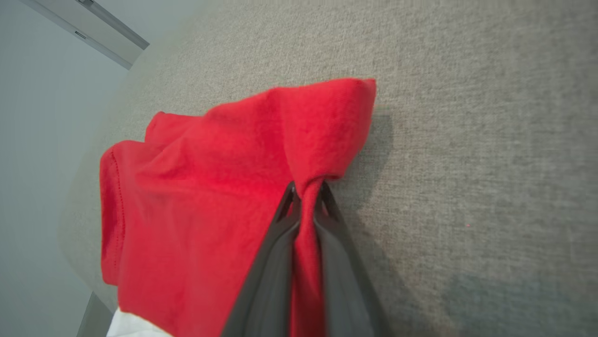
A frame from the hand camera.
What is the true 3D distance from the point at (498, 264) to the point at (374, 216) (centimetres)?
4.6
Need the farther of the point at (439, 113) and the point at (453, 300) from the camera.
point at (439, 113)
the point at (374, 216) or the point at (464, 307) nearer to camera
point at (464, 307)
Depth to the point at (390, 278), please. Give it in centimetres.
9.4
